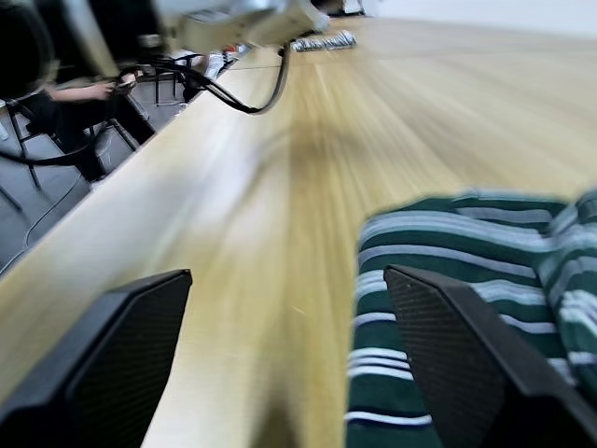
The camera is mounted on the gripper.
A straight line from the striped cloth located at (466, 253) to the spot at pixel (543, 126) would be 227 mm long.
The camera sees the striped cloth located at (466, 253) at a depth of 157 mm.
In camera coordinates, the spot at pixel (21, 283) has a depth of 176 mm.
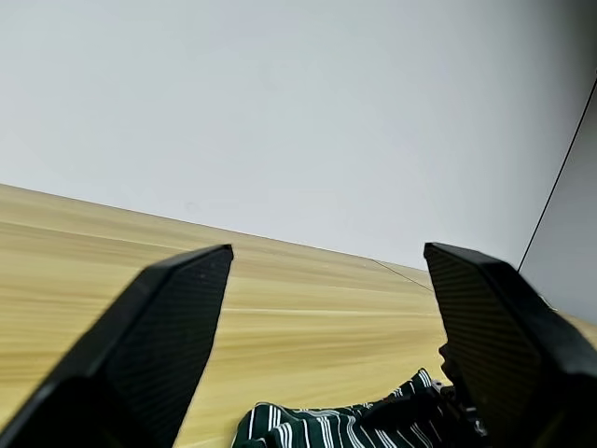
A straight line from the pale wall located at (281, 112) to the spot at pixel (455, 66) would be 585 mm long.
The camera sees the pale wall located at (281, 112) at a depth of 664 mm.
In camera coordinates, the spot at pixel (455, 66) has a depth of 850 mm.
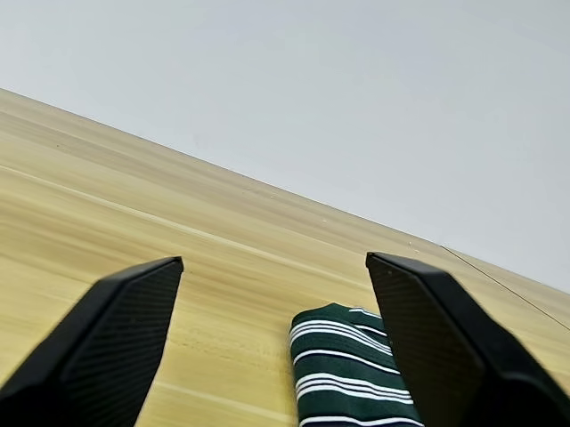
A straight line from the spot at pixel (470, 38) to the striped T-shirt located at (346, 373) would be 581 mm long.
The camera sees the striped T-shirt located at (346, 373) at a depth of 169 mm.
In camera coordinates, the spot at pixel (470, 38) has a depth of 460 mm.
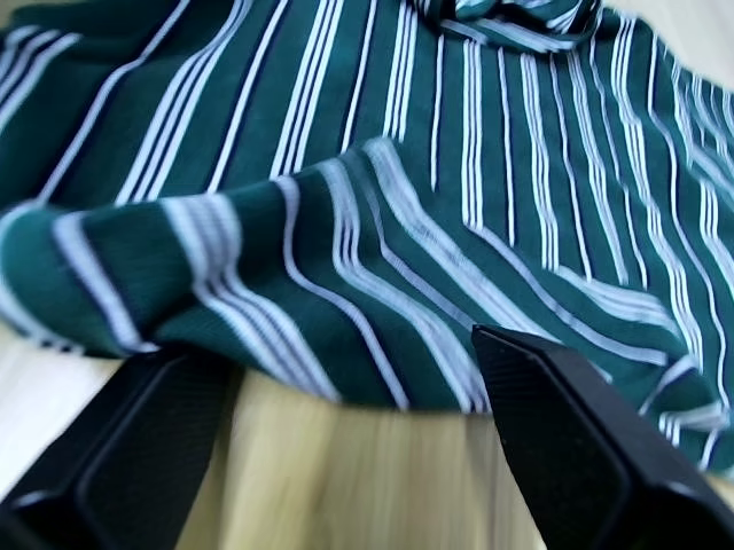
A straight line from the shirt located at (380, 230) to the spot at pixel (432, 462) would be 76 mm long.
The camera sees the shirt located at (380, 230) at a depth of 120 mm.
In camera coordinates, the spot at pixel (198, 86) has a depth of 119 mm.
